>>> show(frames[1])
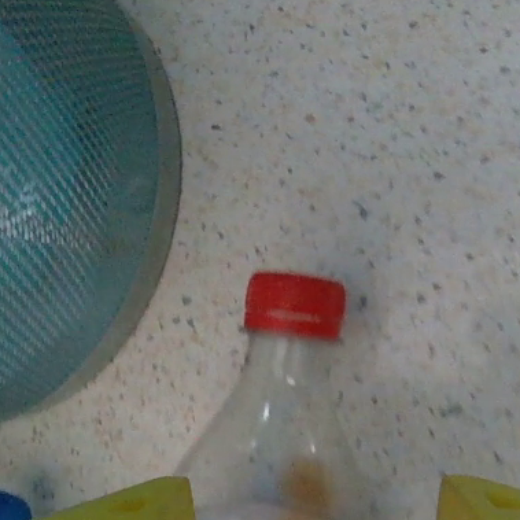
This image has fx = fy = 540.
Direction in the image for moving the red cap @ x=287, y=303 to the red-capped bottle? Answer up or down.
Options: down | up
down
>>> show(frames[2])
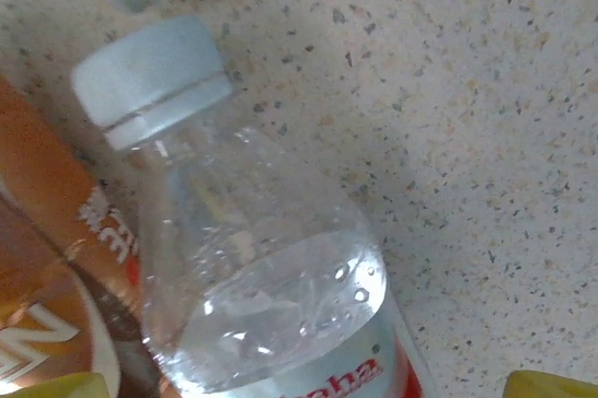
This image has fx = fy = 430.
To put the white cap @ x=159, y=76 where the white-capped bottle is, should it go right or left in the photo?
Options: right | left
right
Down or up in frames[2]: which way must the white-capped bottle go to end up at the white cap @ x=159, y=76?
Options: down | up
up
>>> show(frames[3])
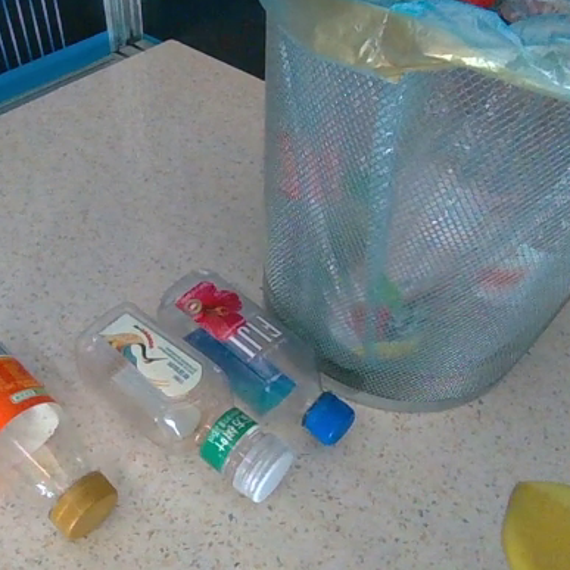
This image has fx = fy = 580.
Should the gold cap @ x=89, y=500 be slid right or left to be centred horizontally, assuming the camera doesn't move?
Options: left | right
right
